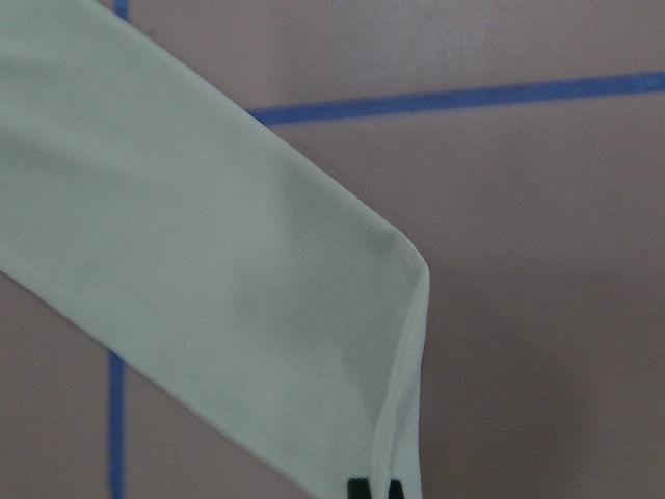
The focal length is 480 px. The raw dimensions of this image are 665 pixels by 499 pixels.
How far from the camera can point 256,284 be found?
25.8 cm

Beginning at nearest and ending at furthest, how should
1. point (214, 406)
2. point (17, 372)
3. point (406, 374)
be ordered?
point (406, 374)
point (214, 406)
point (17, 372)

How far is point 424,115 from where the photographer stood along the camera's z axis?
0.828ft

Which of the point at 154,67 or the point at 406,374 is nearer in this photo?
the point at 406,374

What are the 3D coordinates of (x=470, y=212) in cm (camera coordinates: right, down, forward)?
(6.9, -1.8, 24.4)

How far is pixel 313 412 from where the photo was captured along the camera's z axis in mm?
246

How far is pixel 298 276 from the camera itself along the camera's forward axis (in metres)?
0.254

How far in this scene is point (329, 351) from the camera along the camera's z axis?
0.248m

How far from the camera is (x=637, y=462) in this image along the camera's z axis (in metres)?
0.221

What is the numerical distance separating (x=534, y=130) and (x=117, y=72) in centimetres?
23.7

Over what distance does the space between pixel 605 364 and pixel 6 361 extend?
323 millimetres

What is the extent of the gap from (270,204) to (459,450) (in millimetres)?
157

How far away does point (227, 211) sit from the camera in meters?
0.264

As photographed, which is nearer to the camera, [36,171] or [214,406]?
[214,406]

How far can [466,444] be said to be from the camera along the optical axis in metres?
0.233

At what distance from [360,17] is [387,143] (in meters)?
0.073

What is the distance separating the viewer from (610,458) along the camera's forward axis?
22.3cm

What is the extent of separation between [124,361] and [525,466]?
0.215m

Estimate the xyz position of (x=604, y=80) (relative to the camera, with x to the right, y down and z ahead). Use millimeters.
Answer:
(135, -84, 239)

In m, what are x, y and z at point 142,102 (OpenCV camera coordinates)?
(-0.111, -0.085, 0.279)

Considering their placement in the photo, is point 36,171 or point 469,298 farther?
point 36,171

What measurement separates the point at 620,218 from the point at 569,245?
0.027 m

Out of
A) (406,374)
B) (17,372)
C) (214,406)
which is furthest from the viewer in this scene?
(17,372)
